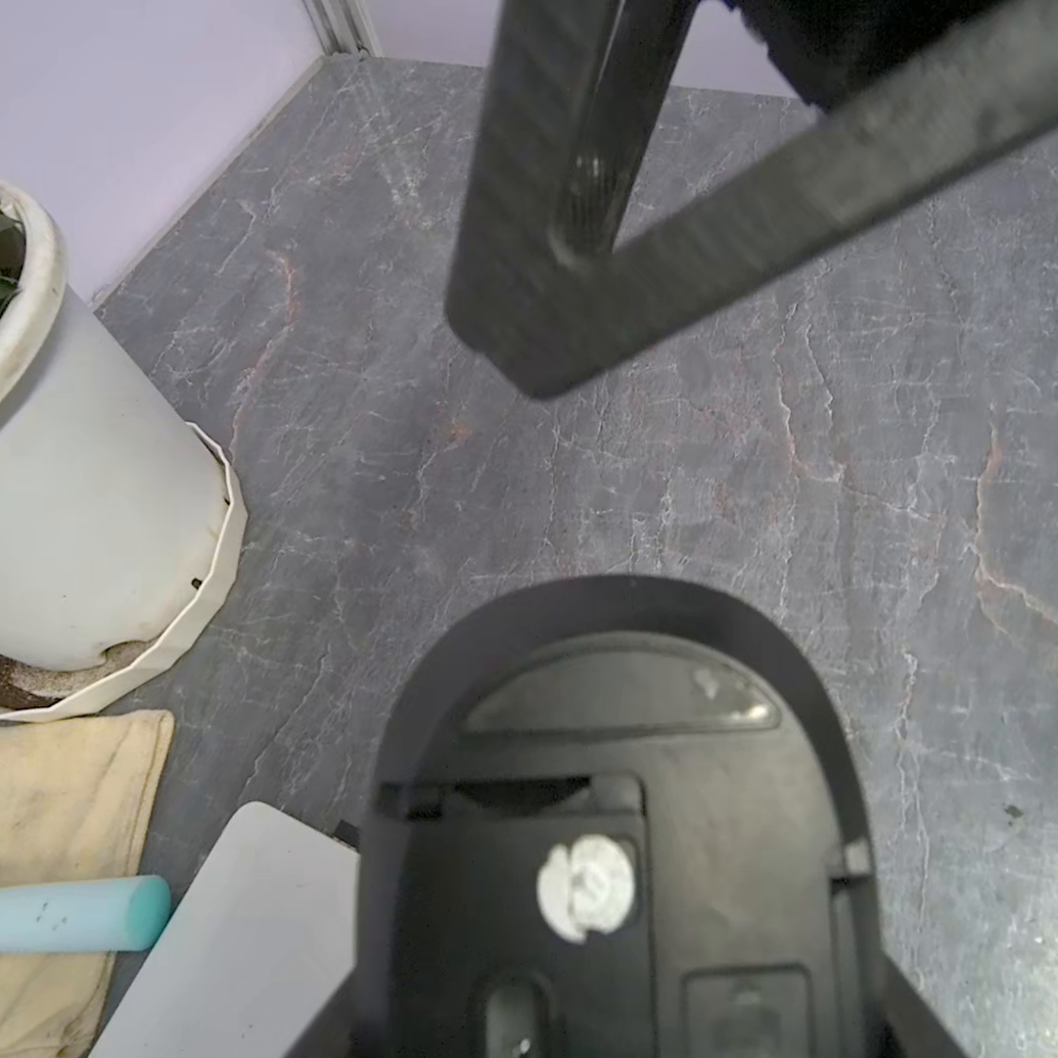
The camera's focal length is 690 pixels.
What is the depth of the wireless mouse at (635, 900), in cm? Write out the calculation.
True span ≈ 5.4 cm
Opposite edges: (359, 898), (875, 902)
Span in pixels = √((875 − 359)² + (902 − 898)²) = 516 px
Depth = focal length × true span ÷ span in pixels = 690 × 5.4 ÷ 516 = 7.2 cm
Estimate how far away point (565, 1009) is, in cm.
6.9
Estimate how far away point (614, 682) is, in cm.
7.4
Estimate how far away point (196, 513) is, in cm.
33.1
